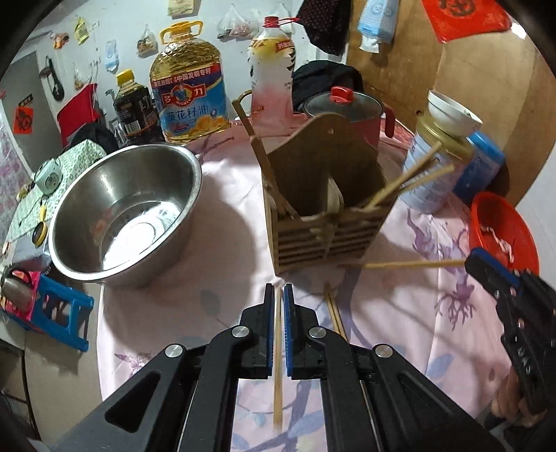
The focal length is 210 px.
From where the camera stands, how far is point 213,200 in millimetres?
382

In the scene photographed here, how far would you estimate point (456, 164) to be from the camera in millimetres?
265

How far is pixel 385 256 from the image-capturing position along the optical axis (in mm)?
319

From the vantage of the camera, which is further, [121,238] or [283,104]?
[283,104]

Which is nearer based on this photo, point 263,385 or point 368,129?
point 263,385

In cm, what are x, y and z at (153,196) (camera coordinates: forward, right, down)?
(36.1, -24.7, -7.9)

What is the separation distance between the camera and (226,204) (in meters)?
0.376

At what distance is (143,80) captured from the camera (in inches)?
59.36

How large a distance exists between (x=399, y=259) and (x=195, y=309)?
327 millimetres

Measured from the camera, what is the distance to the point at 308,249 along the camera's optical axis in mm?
259

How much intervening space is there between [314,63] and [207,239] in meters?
0.996

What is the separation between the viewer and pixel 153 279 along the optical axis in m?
0.286

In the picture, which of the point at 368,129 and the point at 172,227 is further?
the point at 368,129

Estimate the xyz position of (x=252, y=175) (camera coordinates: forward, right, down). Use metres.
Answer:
(0.425, -0.056, -0.127)

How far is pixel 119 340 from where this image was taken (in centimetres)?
22.4

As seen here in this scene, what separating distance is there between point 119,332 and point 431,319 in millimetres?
480

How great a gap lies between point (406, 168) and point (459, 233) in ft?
0.602
